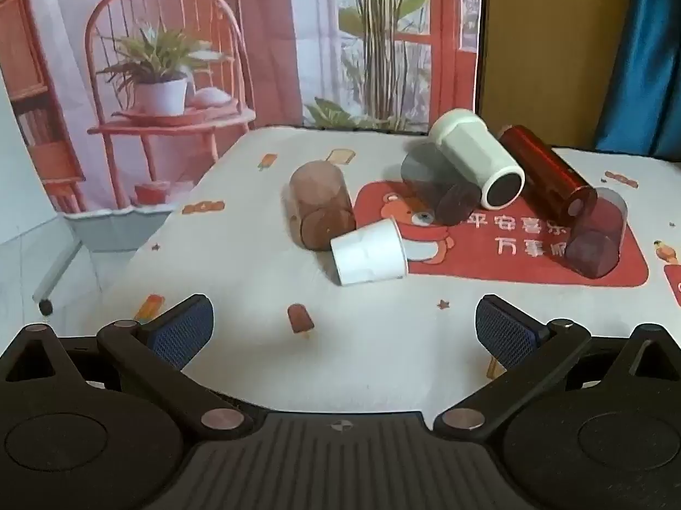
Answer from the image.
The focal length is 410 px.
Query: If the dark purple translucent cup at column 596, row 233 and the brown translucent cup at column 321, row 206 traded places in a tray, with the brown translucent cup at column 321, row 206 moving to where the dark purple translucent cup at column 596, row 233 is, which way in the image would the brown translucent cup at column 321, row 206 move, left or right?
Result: right
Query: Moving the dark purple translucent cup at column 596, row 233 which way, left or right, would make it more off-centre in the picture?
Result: right
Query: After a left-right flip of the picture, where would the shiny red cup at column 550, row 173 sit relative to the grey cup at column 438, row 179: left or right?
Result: left
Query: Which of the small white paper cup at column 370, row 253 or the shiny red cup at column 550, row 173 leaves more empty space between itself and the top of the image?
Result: the small white paper cup
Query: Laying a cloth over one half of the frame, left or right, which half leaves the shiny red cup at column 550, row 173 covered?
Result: right
